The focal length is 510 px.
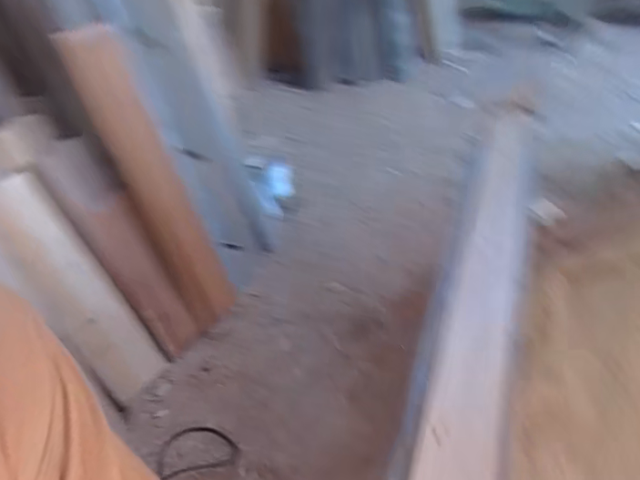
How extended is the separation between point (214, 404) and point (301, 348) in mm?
349

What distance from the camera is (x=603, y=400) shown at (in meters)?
0.92

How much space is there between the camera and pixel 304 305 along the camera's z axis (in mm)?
1898

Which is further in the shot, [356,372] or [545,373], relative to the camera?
[356,372]

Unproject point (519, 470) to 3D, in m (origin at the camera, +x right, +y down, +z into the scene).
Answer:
(0.370, 0.428, 0.910)

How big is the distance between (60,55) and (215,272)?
752 millimetres

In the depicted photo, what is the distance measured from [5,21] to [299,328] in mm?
1214

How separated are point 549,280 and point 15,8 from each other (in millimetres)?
1545

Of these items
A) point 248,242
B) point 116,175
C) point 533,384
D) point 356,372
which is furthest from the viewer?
point 248,242

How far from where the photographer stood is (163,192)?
1568 mm

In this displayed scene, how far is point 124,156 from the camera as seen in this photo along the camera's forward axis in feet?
4.88

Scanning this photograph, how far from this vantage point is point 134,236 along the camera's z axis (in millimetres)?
1576

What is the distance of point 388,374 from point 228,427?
1.719 feet

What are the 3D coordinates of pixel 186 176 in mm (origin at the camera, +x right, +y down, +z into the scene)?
(-434, -205, 1712)

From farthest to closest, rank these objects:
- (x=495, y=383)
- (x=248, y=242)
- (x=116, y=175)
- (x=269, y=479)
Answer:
(x=248, y=242) > (x=116, y=175) > (x=269, y=479) > (x=495, y=383)

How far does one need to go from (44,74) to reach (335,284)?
113.1 cm

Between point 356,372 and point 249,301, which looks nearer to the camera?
point 356,372

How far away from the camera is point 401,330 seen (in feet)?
5.74

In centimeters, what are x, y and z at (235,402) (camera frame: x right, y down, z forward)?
(-26.6, 51.5, 162.0)

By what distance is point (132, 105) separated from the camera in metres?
1.42

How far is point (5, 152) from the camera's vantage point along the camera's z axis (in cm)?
137.8

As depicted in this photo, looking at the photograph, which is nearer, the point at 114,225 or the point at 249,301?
the point at 114,225

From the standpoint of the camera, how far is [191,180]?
172.1cm
